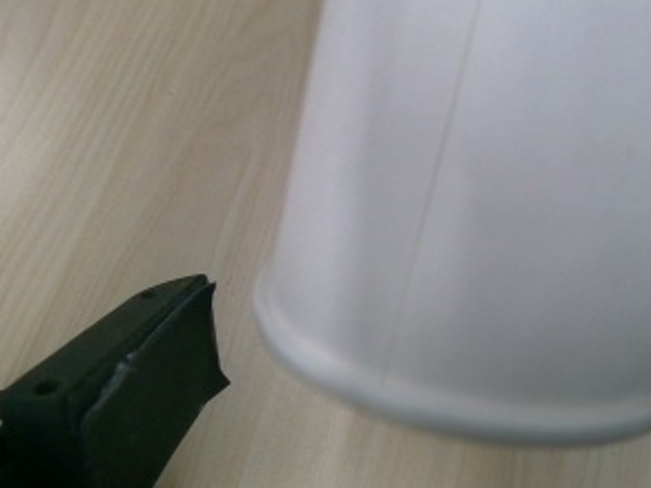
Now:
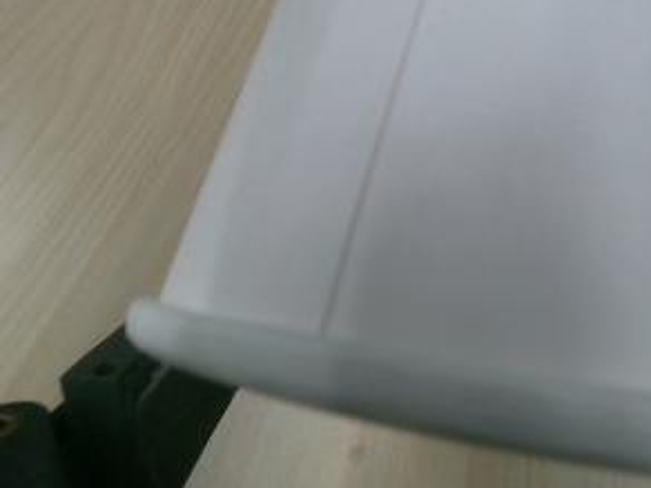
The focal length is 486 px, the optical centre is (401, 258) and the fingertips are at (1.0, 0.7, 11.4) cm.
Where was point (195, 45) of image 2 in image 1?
out of view
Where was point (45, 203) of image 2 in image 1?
[60, 114]
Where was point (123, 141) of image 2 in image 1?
[130, 43]
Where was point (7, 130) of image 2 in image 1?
[11, 31]
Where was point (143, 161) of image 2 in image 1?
[153, 65]
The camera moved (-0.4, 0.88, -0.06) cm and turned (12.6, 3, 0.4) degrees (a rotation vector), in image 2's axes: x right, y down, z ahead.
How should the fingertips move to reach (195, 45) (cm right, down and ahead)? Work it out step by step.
Same point in image 1: out of view, so can't triangulate
Depth ≈ 29.2 cm
Right of the camera ≈ -12.6 cm
Down from the camera ≈ -13.0 cm
From the fingertips = (right, down, depth) - fingertips = (-12.6, -13.0, 29.2) - (1.0, 0.7, 11.4) = (-13.6, -13.7, 17.8) cm
Would the fingertips close on that exact spot? no
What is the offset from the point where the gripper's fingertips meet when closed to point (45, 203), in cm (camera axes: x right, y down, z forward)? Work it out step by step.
Same point in image 1: (60, 114)
Lens distortion: small, but the point shifts too little to triangulate reliably
Depth ≈ 23.3 cm
Right of the camera ≈ -17.3 cm
Down from the camera ≈ -2.7 cm
From the fingertips = (right, down, depth) - fingertips = (-17.3, -2.7, 23.3) - (1.0, 0.7, 11.4) = (-18.3, -3.4, 11.9) cm
Would the fingertips close on that exact spot? no
